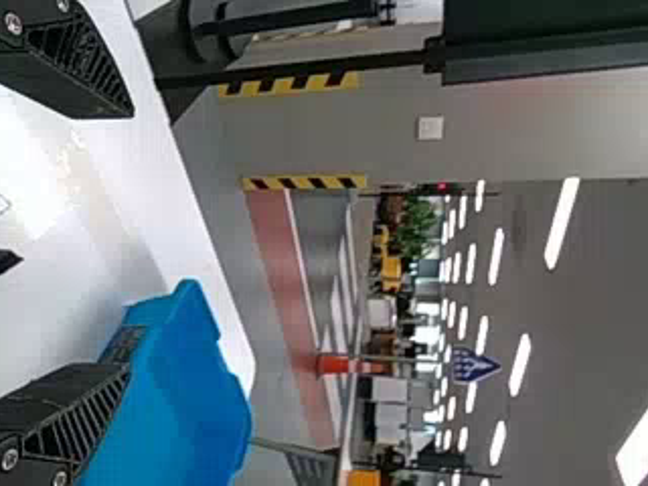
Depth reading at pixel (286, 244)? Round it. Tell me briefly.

I'd estimate 13 feet.

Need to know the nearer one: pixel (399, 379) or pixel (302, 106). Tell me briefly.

Pixel (302, 106), by the look of it.

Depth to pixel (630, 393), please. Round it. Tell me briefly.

The camera is 12 feet from pixel (630, 393).

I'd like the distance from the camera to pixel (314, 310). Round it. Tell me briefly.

The depth is 16 feet.

